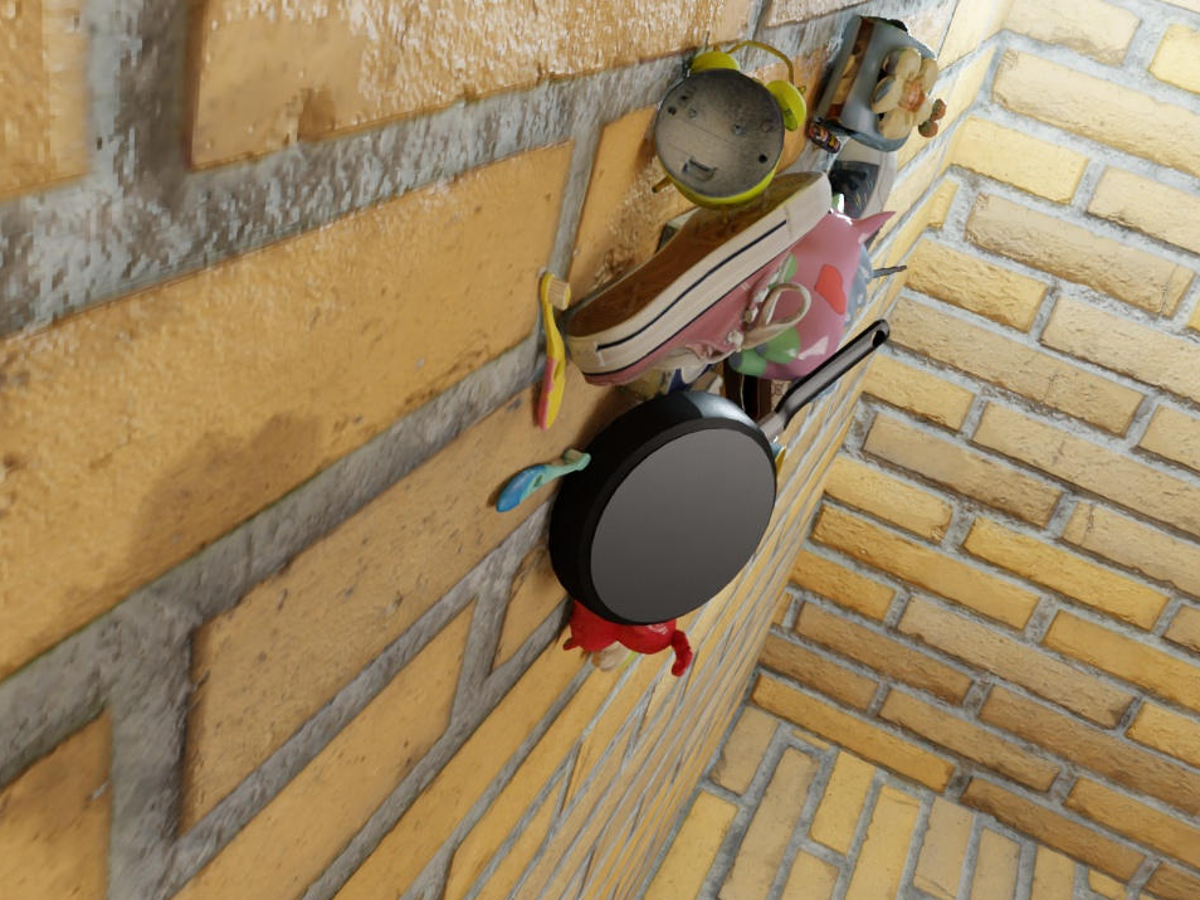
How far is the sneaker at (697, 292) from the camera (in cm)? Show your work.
Edges: (587, 382), (830, 191)
Physical size across the view: about 20.9 cm
Size in the image = sqrt((830 - 587)^2 + (382 - 191)^2) = 309 px
Focal length: about 1150 px
Depth = focal length * physical size / size in the image = 1150 * 20.9 / 309 = 77.8 cm
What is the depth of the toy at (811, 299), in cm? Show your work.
Edges: (886, 212), (753, 377)
Physical size across the view: about 19.7 cm
Size in the image = sqrt((886 - 753)^2 + (377 - 212)^2) = 212 px
Depth = focal length * physical size / size in the image = 1150 * 19.7 / 212 = 106.9 cm
